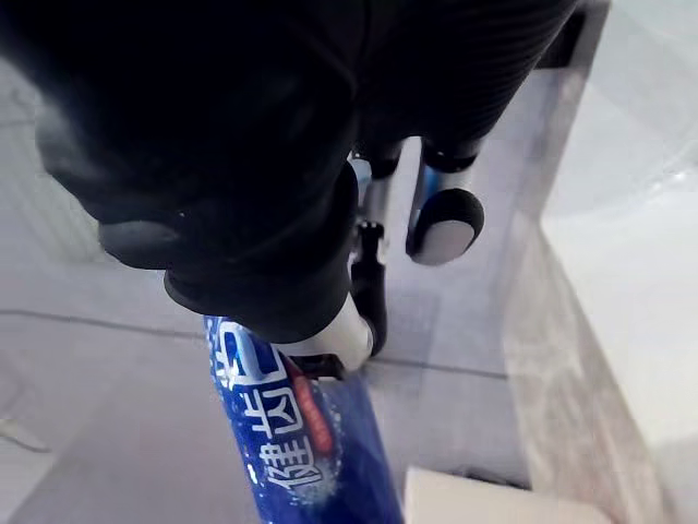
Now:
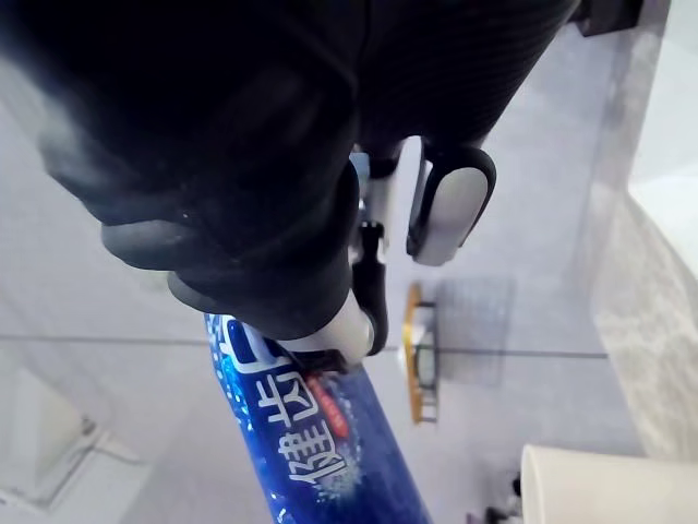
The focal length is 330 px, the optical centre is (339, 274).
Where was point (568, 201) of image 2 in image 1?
[494, 226]
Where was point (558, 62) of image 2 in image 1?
hidden
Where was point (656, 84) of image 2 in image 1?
[576, 124]
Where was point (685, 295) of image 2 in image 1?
[575, 330]
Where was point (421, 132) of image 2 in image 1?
on the gripper
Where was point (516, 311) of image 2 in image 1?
[440, 326]
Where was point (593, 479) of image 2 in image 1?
[470, 505]
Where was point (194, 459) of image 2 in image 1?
[102, 453]
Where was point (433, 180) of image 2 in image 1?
on the gripper
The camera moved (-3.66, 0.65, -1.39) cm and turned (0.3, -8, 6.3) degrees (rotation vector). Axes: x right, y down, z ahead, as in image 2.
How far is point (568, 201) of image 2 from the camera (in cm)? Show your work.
Same point in image 1: (494, 226)
Lens distortion: small
Corrected for the turn = (494, 226) rotated by (-0.3, 8, -6.3) degrees = (547, 203)
Parallax in x = 547 - 568 = -21 px
Pixels from centre = 547 - 339 = 208 px
Depth = (focal length * move right - pixels from centre * move ahead) / parallax = (330 * (-3.66) - 208 * (-1.39)) / (-21) = (-1207.8 - (-289.12)) / (-21) = -918.68 / (-21) = 43.7 cm
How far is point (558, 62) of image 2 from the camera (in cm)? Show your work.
Same point in image 1: hidden, so can't triangulate
Depth by eye ~ 35.4 cm
